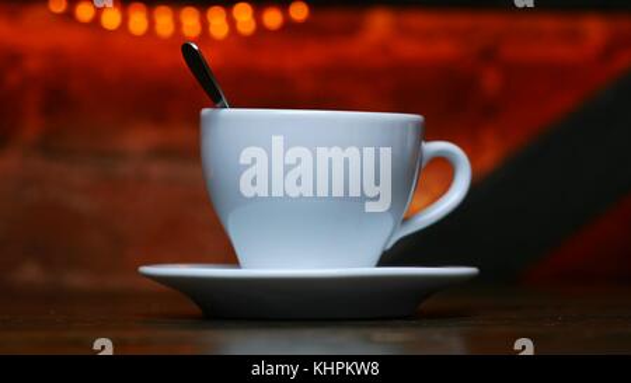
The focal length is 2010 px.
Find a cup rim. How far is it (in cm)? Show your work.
Pixel: (310, 111)
Opposite edges: (204, 108), (422, 117)
Apparent size = √((422 − 204)² + (117 − 108)²) = 218 px
Actual size ≈ 9.2 cm
Distance from the camera = focal length × actual size / apparent size = 2010 × 9.2 / 218 = 84.8 cm
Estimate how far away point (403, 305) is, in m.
0.86
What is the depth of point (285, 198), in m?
0.85
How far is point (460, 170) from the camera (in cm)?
92.6
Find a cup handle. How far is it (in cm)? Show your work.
Pixel: (446, 198)
Opposite edges: (387, 249), (460, 149)
Apparent size = √((460 − 387)² + (249 − 149)²) = 124 px
Actual size ≈ 5.6 cm
Distance from the camera = focal length × actual size / apparent size = 2010 × 5.6 / 124 = 90.8 cm
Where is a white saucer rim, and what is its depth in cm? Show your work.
Pixel: (300, 272)
Opposite edges: (138, 270), (477, 272)
Apparent size = √((477 − 138)² + (272 − 270)²) = 339 px
Actual size ≈ 14.1 cm
Distance from the camera = focal length × actual size / apparent size = 2010 × 14.1 / 339 = 83.6 cm
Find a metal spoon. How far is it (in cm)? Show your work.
Pixel: (204, 75)
Opposite edges: (185, 42), (223, 107)
Apparent size = √((223 − 185)² + (107 − 42)²) = 75 px
Actual size ≈ 3.2 cm
Distance from the camera = focal length × actual size / apparent size = 2010 × 3.2 / 75 = 85.8 cm
